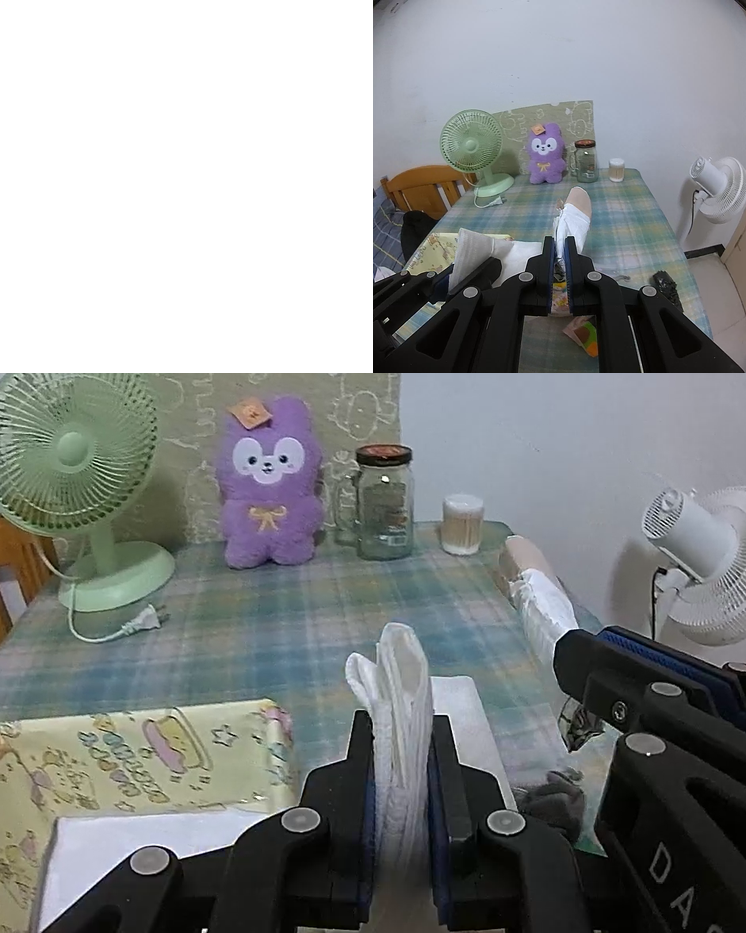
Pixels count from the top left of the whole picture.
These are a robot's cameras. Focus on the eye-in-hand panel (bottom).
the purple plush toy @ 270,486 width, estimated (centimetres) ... 13.6
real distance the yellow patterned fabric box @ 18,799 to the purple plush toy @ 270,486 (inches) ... 17.9
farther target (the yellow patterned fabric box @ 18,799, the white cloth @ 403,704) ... yellow patterned fabric box
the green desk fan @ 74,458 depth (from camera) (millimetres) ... 399
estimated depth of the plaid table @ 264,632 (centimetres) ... 49.1
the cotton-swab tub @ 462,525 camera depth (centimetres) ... 63.6
